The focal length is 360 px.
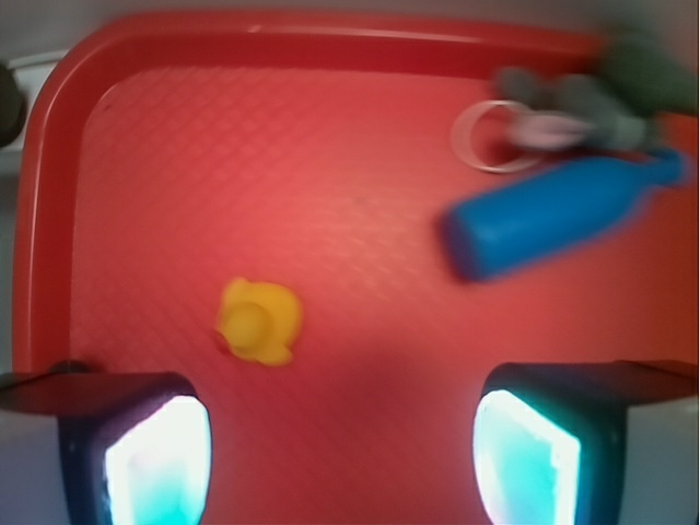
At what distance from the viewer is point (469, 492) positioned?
0.512 feet

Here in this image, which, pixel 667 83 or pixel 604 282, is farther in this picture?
pixel 604 282

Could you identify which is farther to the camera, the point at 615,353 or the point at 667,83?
the point at 615,353

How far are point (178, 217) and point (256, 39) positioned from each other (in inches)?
3.32

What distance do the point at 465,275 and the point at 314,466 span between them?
107mm

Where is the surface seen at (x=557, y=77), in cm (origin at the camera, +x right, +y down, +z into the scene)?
(10.1, -8.6, 15.3)

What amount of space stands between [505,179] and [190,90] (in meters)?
0.148

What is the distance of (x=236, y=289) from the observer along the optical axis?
0.143 m

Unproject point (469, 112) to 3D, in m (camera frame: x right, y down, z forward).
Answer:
(0.062, -0.070, 0.159)

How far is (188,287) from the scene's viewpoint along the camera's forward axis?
157 millimetres

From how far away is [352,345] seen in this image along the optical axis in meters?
0.157

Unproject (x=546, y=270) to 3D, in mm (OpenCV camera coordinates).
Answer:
(96, 1, 159)

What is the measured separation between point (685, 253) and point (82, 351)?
11.39 inches

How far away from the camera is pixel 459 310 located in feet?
0.518

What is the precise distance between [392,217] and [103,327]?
0.138 metres

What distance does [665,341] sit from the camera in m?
0.159

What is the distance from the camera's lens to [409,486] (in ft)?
0.512

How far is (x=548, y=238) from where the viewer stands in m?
0.133

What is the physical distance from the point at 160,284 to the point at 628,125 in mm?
205

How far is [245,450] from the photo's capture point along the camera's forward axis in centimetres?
15.6
